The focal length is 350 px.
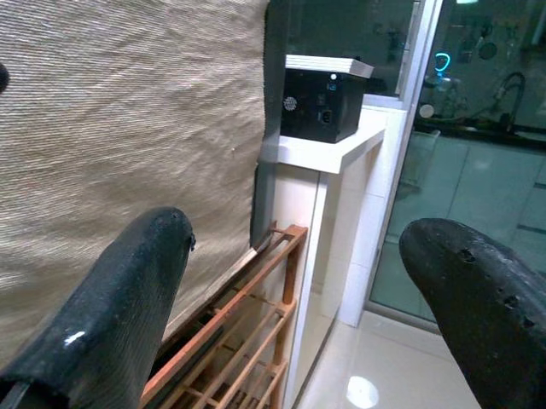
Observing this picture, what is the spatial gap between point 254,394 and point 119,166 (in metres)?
0.64

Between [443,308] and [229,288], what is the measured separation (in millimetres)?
403

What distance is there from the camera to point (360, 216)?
3.436 feet

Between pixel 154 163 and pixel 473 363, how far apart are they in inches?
9.86

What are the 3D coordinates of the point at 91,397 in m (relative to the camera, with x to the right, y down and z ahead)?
(-0.030, 0.033, 0.056)

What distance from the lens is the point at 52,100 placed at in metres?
0.20

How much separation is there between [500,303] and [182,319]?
33.9cm

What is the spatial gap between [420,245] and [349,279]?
1.06 meters

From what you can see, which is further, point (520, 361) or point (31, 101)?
point (31, 101)

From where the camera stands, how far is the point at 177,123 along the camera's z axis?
287mm

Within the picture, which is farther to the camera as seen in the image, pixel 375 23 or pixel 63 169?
pixel 375 23

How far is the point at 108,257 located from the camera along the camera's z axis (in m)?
0.07

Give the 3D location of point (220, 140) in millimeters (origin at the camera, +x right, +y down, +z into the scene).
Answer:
(-54, -58, 349)

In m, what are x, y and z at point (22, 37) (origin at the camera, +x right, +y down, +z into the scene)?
(-0.132, -0.083, 0.181)

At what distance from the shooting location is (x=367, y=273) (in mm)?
1084

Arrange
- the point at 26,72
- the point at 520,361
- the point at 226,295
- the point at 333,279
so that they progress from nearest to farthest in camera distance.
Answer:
1. the point at 520,361
2. the point at 26,72
3. the point at 226,295
4. the point at 333,279

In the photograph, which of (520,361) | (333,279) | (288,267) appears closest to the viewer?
(520,361)

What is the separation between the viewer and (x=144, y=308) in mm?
69

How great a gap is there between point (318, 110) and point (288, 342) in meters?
0.51

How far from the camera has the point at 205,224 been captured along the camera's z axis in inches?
14.28

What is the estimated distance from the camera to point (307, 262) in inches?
27.90

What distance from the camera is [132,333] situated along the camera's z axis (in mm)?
64

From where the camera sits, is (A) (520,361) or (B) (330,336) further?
(B) (330,336)
